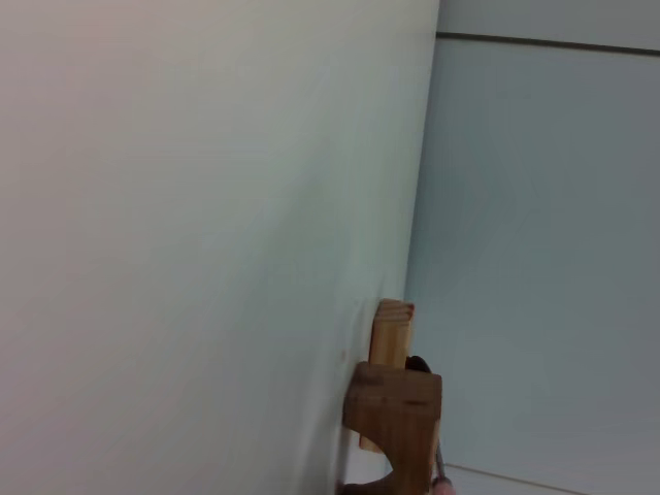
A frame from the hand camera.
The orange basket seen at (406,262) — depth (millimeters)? I can't see the orange basket here.
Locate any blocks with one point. (397,411)
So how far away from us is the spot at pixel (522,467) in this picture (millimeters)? 584 millimeters
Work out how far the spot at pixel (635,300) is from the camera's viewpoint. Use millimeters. 476 millimeters
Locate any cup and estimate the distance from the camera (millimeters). I don't see any cup in this image.
